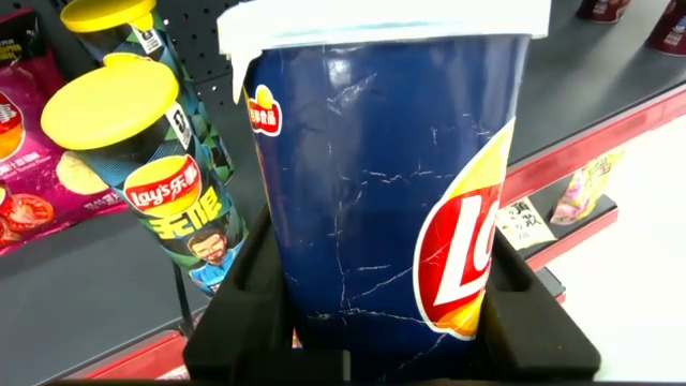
Estimate how far from the lens the spot at (74, 303) is. Answer in a sentence. Seen from the camera, the spot at (74, 303) lies at a depth of 0.334 metres.
Let me know the depth of the spot at (176, 366). Answer in a sentence. In this image, the depth of the spot at (176, 366) is roughly 0.306 metres.
How far does the camera sit from the spot at (124, 297)? Answer in a sentence. The estimated depth of the spot at (124, 297) from the camera is 0.332 metres.
The spot at (48, 258) or the spot at (165, 86): which one is farther away from the camera? Answer in a sentence. Seen from the camera, of the spot at (48, 258) and the spot at (165, 86) the further one is the spot at (48, 258).
